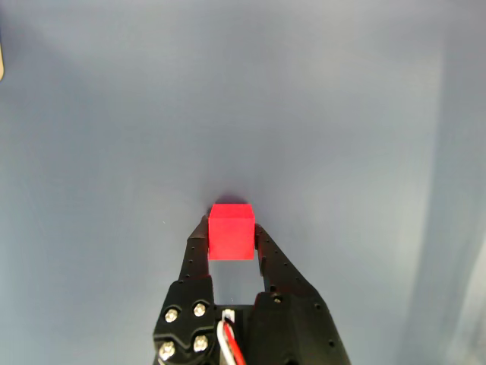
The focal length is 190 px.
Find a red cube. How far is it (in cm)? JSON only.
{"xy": [231, 220], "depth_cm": 12.1}
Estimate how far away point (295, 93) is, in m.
0.145
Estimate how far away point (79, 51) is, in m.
0.139
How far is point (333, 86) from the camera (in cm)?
14.5
